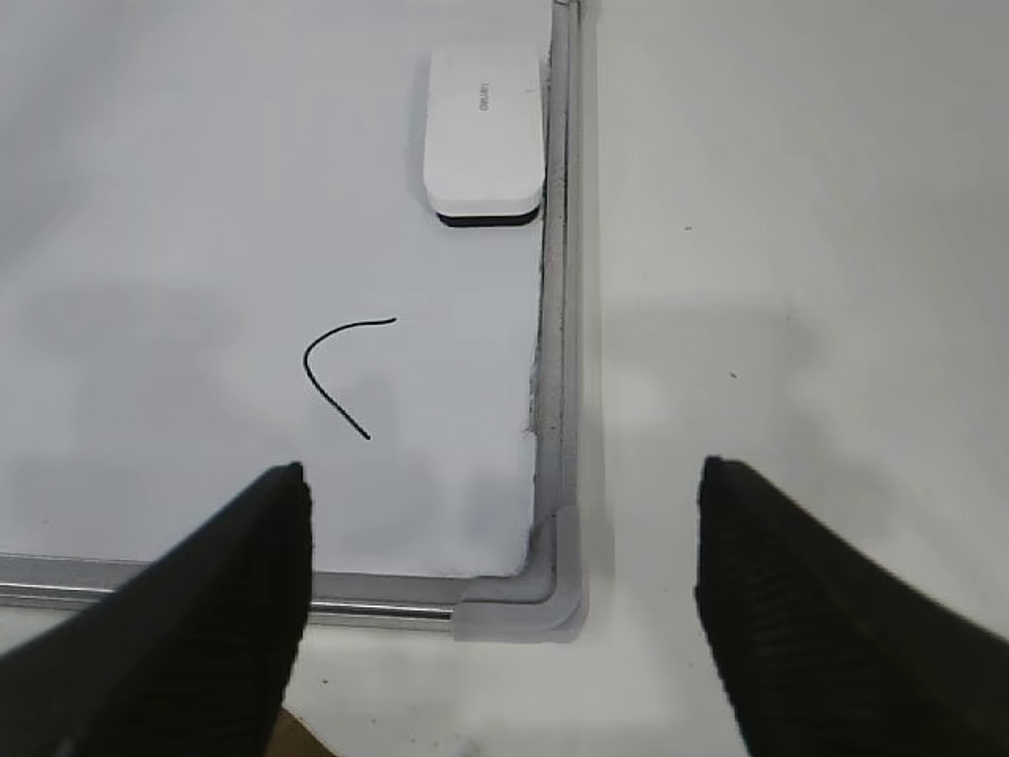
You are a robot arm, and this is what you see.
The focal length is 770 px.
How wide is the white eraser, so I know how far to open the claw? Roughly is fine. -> Roughly 61 millimeters
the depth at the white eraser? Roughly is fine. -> Roughly 393 millimeters
